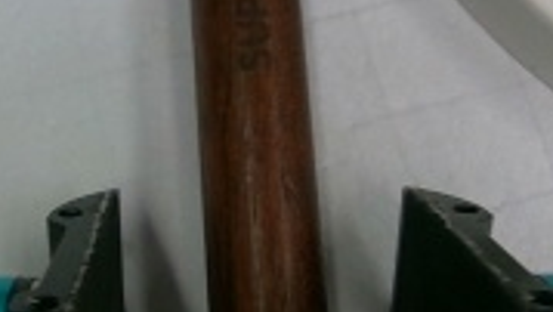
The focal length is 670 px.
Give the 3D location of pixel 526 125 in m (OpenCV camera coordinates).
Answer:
(0.042, -0.005, 0.122)

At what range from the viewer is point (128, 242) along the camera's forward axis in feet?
0.357

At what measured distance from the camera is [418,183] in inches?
4.61

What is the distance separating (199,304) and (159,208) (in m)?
0.017

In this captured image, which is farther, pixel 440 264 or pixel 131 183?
pixel 131 183

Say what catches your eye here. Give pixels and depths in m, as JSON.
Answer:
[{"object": "utensil handle", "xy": [264, 233], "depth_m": 0.097}]

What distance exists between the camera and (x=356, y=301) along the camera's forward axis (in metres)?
0.111

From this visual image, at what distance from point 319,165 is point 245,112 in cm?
2.0

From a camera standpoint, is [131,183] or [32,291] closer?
[32,291]

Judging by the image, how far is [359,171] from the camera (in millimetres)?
116

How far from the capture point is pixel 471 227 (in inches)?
3.24

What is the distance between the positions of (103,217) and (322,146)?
0.046 m

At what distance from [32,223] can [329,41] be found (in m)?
0.060

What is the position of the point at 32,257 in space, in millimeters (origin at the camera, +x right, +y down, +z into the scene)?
(-40, 17, 106)

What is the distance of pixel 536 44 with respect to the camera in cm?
11.9

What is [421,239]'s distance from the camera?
0.088m

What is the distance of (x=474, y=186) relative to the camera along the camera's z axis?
0.118m

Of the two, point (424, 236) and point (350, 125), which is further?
point (350, 125)
